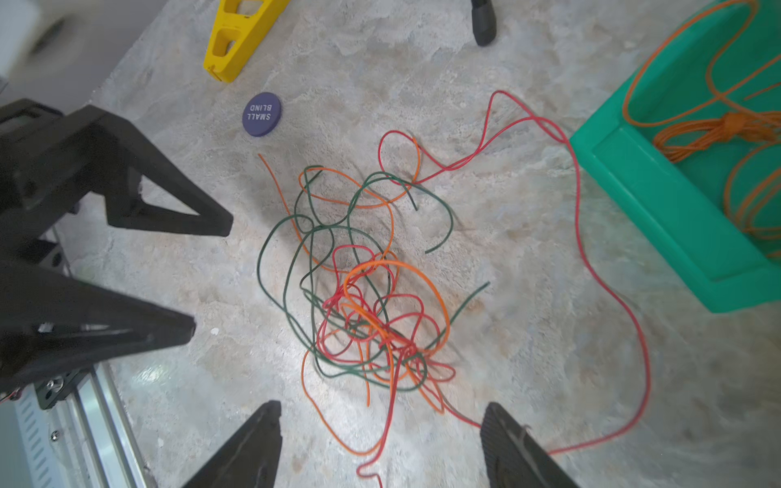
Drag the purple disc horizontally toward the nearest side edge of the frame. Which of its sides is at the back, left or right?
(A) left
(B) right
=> B
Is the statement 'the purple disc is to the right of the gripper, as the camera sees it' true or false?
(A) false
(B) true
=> A
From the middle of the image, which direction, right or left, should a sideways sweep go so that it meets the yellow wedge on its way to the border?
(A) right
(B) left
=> B
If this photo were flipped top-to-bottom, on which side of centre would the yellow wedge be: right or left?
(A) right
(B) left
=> B
